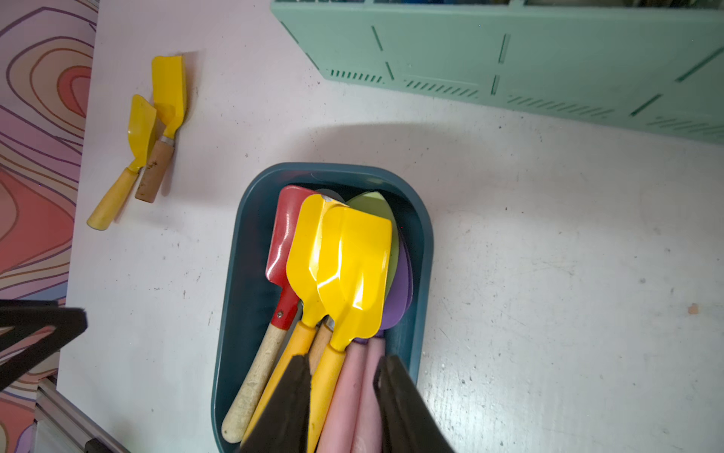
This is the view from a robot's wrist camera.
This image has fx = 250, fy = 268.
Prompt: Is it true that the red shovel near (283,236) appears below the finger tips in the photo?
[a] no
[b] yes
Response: [a]

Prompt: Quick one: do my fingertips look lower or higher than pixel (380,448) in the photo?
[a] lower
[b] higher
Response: [b]

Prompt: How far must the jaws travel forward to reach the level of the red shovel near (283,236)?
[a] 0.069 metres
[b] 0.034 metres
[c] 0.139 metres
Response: [c]

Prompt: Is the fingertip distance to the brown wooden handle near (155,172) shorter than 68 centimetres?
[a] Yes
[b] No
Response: [a]

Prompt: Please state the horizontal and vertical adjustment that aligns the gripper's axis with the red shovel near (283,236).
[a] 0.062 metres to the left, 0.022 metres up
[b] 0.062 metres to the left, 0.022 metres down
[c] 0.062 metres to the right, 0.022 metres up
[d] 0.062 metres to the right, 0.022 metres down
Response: [b]

